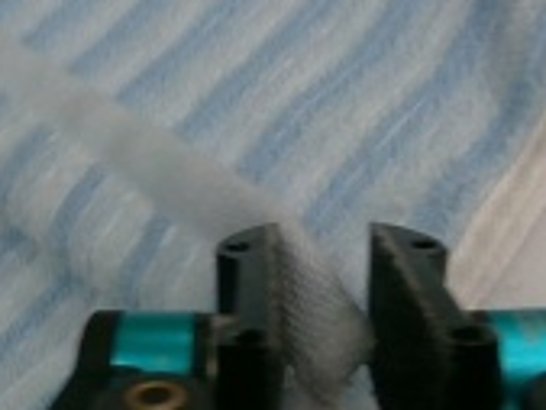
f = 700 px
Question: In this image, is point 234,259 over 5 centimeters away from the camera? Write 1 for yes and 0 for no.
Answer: 1

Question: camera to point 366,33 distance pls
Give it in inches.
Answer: 6.8 inches.

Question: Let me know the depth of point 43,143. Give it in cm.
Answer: 15.8 centimeters.

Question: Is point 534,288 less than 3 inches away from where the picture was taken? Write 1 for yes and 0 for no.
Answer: 0

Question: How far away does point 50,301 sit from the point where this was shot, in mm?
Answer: 136 millimeters.

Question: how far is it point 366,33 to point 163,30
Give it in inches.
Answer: 2.0 inches.

